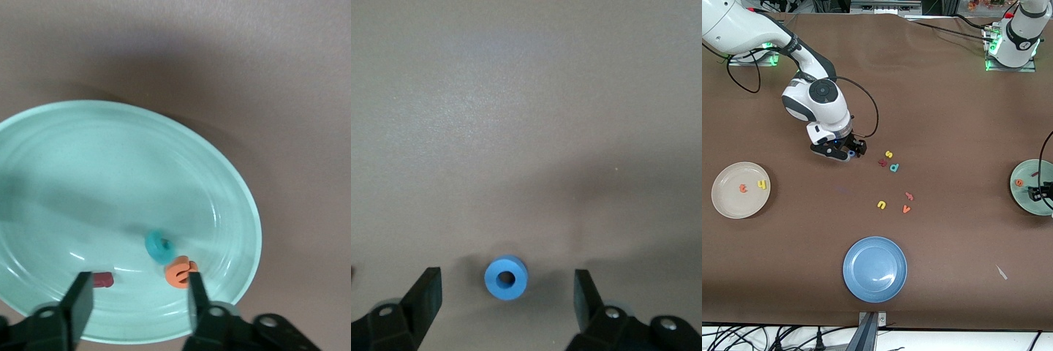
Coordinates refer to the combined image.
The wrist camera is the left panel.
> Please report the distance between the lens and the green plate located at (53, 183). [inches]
approx. 7.2 inches
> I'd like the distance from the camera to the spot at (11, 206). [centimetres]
approx. 18.7 centimetres
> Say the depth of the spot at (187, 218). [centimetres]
approx. 19.5 centimetres
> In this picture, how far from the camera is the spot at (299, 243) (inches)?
approx. 8.3 inches
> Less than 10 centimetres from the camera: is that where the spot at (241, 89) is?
no
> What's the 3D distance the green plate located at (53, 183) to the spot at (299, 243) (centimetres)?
approx. 17.9 centimetres
